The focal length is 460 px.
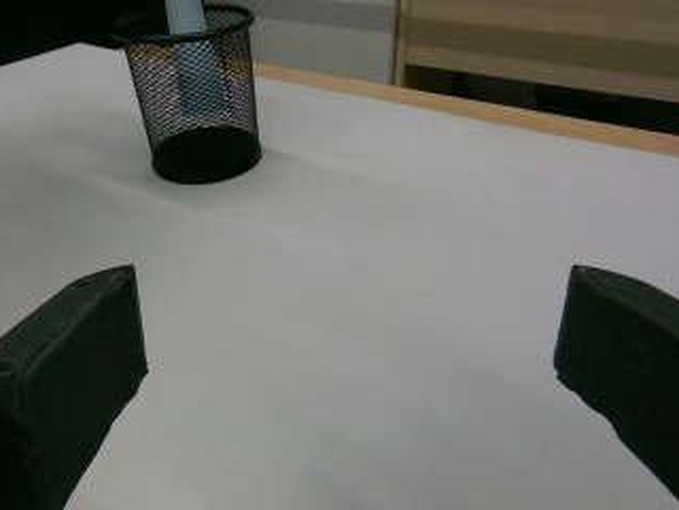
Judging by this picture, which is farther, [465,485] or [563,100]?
[563,100]

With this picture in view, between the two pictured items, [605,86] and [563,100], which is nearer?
[605,86]

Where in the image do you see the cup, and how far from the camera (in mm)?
(194, 90), 281 mm

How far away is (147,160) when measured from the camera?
346 mm

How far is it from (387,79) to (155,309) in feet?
4.690

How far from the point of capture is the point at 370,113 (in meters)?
0.415

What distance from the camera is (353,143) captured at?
1.210ft

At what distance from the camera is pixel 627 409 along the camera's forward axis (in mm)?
81

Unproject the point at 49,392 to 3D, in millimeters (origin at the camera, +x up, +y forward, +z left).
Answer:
(-19, 60, 40)

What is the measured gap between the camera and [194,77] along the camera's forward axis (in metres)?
0.276

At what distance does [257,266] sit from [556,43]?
130.7 cm

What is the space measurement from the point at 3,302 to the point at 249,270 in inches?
5.02

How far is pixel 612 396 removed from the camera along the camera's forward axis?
84 millimetres

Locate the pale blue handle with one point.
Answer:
(185, 15)

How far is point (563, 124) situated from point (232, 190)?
0.310 meters

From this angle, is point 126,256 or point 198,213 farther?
point 198,213

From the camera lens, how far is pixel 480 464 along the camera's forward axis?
0.551 feet

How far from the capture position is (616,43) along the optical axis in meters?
1.193

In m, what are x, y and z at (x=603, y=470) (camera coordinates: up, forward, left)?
(-0.076, 0.168, -0.093)
